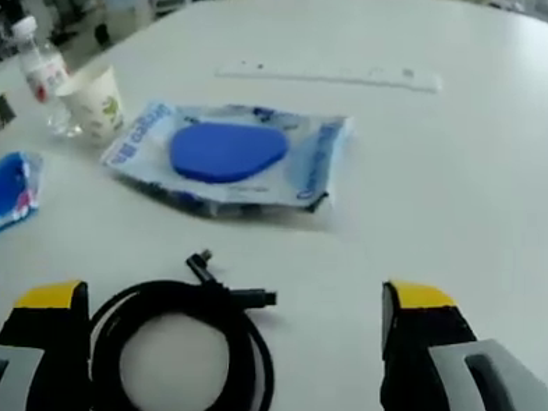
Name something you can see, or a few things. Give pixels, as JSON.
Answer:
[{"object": "coiled black cable", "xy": [180, 374]}, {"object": "white table", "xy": [505, 177]}]

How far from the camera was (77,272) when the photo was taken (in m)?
0.187

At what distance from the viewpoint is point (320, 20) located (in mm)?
495

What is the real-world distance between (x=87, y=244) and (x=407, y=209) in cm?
24.4

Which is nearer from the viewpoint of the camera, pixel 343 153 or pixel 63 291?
pixel 63 291

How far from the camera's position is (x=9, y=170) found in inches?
9.01

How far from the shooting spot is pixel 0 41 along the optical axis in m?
2.514

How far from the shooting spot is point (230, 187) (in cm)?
21.6

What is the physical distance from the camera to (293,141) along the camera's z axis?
0.242 metres

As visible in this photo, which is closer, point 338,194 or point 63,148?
point 338,194

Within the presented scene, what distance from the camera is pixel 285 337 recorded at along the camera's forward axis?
0.494 ft

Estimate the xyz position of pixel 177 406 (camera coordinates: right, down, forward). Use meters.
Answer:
(-0.045, 0.111, 0.127)

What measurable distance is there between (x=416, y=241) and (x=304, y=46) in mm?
352

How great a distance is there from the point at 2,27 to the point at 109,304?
5337 millimetres

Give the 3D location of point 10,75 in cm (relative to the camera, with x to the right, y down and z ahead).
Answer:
(-160.3, -73.2, 113.9)

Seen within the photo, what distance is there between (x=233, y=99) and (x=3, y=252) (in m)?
0.309

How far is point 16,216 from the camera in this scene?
227 millimetres
